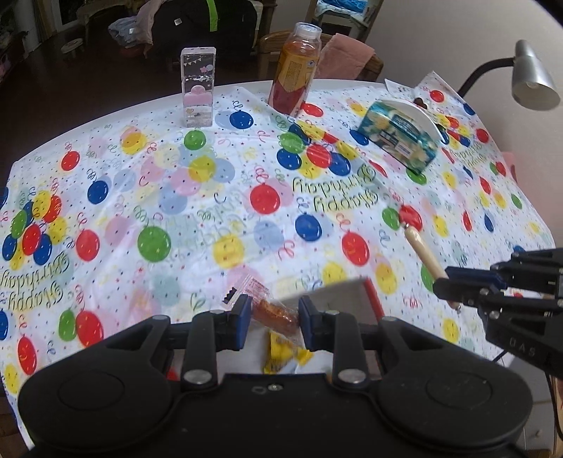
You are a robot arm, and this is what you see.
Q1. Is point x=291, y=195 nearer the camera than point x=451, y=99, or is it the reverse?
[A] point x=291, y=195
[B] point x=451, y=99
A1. A

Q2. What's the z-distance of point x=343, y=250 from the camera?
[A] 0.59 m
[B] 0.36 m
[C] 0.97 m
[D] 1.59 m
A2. B

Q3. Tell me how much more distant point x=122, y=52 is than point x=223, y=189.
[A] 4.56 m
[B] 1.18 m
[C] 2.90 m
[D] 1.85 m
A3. B

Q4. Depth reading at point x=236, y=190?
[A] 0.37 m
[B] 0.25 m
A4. A

